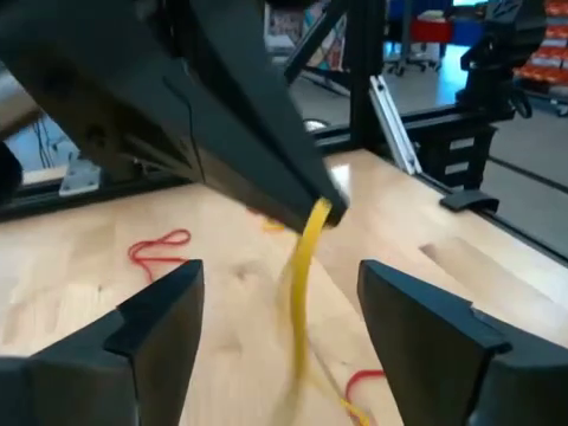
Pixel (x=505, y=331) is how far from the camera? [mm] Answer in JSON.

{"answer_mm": 69}

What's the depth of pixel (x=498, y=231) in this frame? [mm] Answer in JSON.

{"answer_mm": 392}

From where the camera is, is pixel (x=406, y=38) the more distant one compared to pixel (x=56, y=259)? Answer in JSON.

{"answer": true}

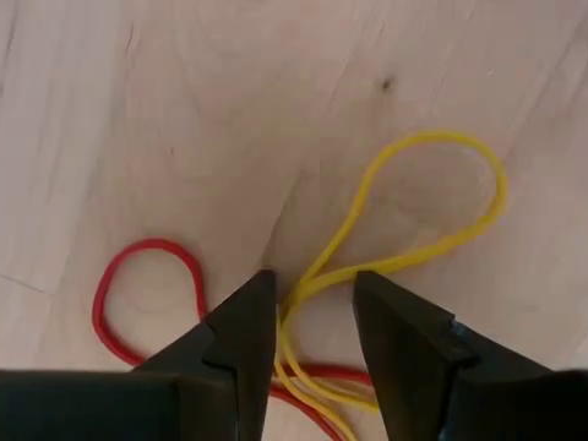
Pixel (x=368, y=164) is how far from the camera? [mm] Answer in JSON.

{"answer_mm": 91}

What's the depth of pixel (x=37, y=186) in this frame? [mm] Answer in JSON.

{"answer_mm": 90}

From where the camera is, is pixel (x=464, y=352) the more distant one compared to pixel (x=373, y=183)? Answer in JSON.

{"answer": false}

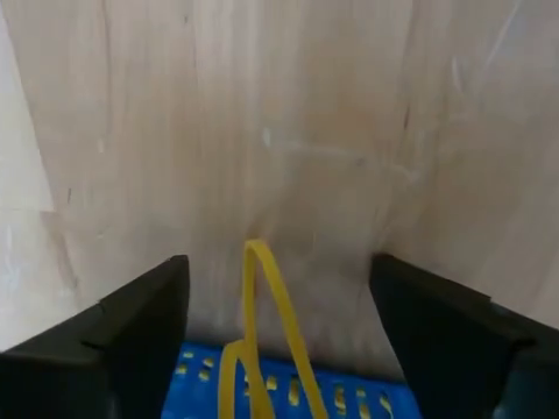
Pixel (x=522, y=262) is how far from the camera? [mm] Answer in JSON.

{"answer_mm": 101}

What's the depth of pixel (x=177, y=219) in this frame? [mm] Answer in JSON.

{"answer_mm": 104}

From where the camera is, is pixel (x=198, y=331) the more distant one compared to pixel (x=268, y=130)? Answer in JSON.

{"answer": true}

